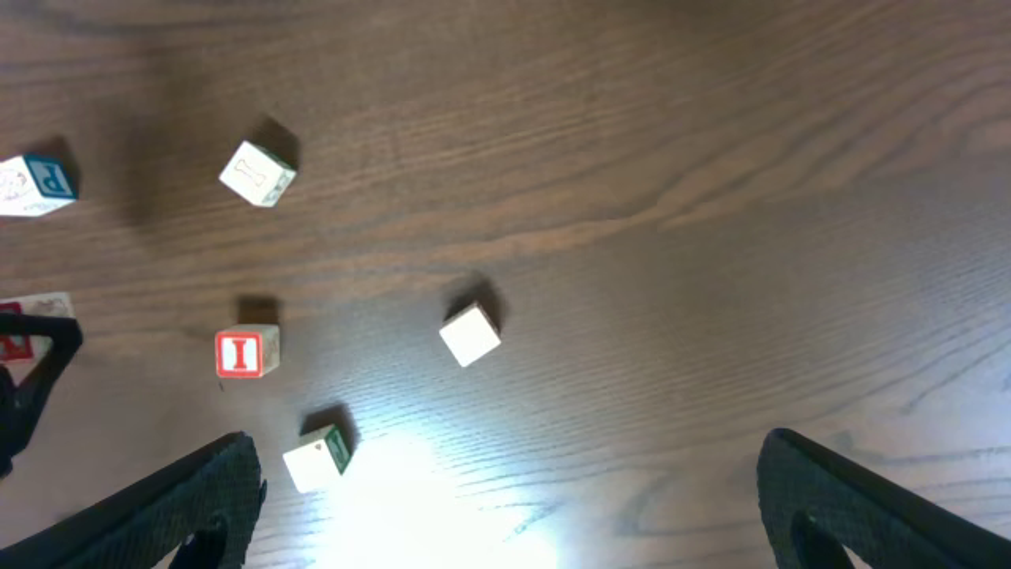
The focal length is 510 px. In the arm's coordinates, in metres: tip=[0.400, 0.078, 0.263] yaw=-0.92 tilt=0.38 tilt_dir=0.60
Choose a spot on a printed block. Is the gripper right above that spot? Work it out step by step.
Printed block: at (37, 192)
Where the gripper would land: (495, 311)
Error right in the picture ≈ -0.292 m
Error up in the picture ≈ 0.080 m
Picture right, in the arm's axes = (cos(yaw), sin(yaw)) = (cos(-0.92), sin(-0.92)) = (0.606, -0.796)
Picture up, in the arm's axes = (-sin(yaw), cos(yaw)) = (0.796, 0.606)
Move = error right × picture right + error up × picture up = -0.292 × (0.606, -0.796) + 0.080 × (0.796, 0.606) = (-0.113, 0.281) m
New position = tip + move = (0.400, 0.078) + (-0.113, 0.281) = (0.287, 0.359) m
Distance to move = √((-0.113)² + 0.281²) = 0.303 m
Lined up (within 0.02 m)? 0.303 ≥ 0.02, so no
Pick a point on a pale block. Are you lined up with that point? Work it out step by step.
Pale block: at (468, 332)
Where the gripper would land: (495, 311)
Error right in the picture ≈ -0.018 m
Error up in the picture ≈ -0.010 m
Picture right, in the arm's axes = (cos(yaw), sin(yaw)) = (cos(-0.92), sin(-0.92)) = (0.606, -0.796)
Picture up, in the arm's axes = (-sin(yaw), cos(yaw)) = (0.796, 0.606)
Move = error right × picture right + error up × picture up = -0.018 × (0.606, -0.796) + (-0.010) × (0.796, 0.606) = (-0.019, 0.008) m
New position = tip + move = (0.400, 0.078) + (-0.019, 0.008) = (0.381, 0.086) m
Distance to move = √((-0.019)² + 0.008²) = 0.021 m
Lined up (within 0.02 m)? 0.021 ≥ 0.02, so no
